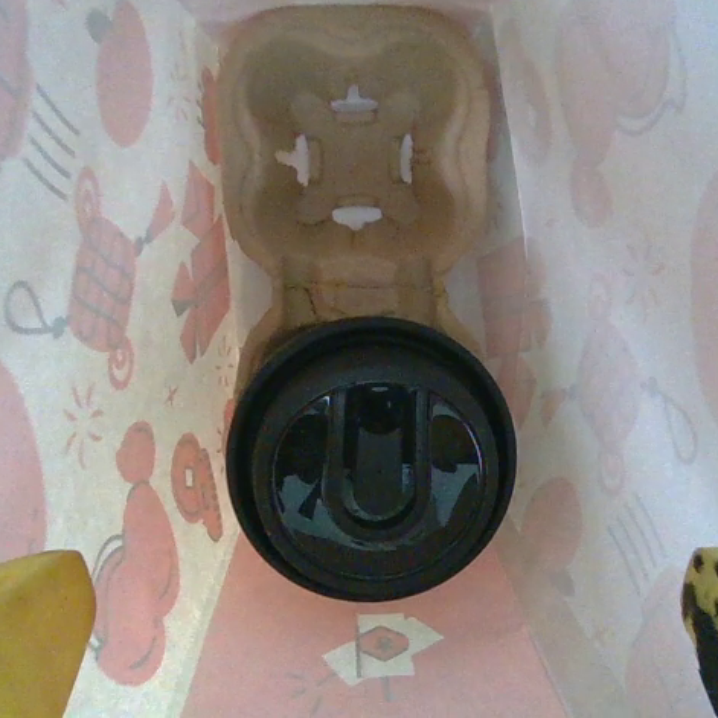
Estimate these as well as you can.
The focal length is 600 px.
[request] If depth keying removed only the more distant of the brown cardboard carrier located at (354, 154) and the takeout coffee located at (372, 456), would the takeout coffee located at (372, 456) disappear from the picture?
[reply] no
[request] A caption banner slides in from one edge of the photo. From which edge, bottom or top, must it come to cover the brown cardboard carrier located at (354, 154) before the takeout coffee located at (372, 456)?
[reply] top
